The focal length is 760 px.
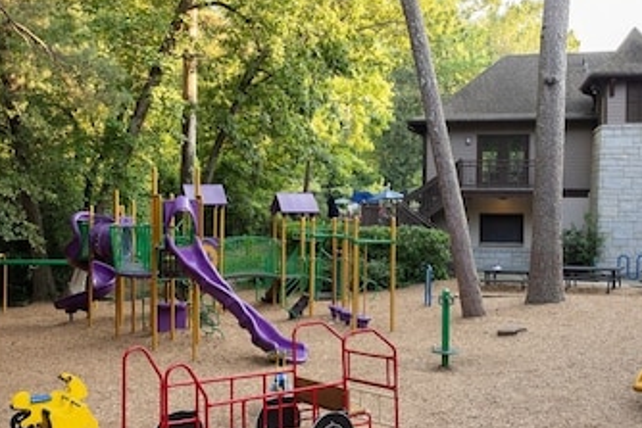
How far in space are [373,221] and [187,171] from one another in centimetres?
897

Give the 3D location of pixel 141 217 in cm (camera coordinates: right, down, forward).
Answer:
(-492, 10, 2086)

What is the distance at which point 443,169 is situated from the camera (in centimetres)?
1665

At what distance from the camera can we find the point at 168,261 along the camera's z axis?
42.4 feet

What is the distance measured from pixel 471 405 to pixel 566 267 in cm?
1401

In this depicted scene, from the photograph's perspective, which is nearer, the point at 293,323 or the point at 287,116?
the point at 293,323

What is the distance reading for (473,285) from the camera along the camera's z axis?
16.3 meters

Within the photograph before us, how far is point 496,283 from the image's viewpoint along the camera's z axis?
76.3 ft

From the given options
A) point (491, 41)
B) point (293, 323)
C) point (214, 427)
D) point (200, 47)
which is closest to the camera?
point (214, 427)

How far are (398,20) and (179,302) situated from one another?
44.0ft

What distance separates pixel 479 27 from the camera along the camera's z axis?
4737cm

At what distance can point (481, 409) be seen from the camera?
29.0 ft

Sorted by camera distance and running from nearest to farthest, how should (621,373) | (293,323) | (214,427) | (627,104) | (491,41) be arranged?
(214,427) → (621,373) → (293,323) → (627,104) → (491,41)

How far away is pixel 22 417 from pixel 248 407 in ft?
8.52

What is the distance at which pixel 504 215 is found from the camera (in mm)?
27481

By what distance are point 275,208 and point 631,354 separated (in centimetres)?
863

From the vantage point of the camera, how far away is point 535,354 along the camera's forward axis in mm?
12200

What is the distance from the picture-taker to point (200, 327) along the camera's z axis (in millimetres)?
14282

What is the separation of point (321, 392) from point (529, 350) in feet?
19.4

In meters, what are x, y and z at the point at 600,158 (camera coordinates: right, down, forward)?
(9.23, -1.85, 25.28)

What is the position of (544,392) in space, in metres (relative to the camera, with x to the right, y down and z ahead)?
(2.82, 2.24, 9.69)

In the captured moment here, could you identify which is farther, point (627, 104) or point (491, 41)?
point (491, 41)
